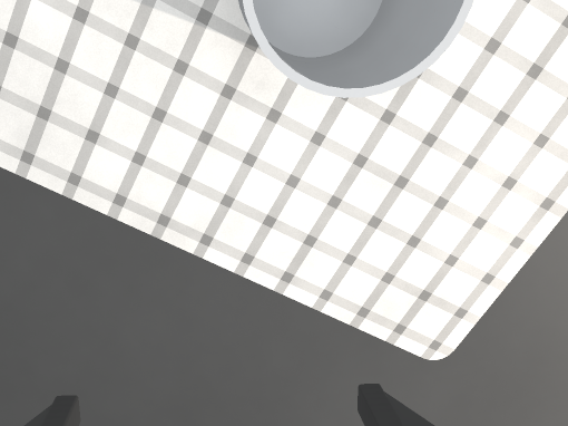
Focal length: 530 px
the mug located at <340, 11> left/right from fingers: right by 6 cm
forward gap from the gripper tips along the gripper's pointing direction to the mug located at <340, 11>: 16 cm
sideways and up-down end effector shift to the surface at <268, 20>: right by 3 cm / up by 10 cm
lateral correction for the surface at <532, 291>: right
gripper approach offset of the surface at <268, 20>: 16 cm
approach-axis distance from the jaw tips to the surface at <532, 291>: 18 cm
